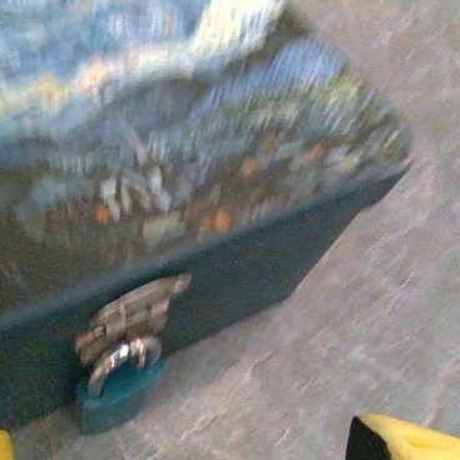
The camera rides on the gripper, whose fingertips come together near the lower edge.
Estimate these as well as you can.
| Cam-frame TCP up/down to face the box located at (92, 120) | up |
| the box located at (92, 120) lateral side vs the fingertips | left |
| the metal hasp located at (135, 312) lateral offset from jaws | left 1 cm |
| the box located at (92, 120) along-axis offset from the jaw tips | 4 cm |
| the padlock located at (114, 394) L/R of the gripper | left |
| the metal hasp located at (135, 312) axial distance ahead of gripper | 2 cm |
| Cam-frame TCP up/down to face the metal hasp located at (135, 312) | up |
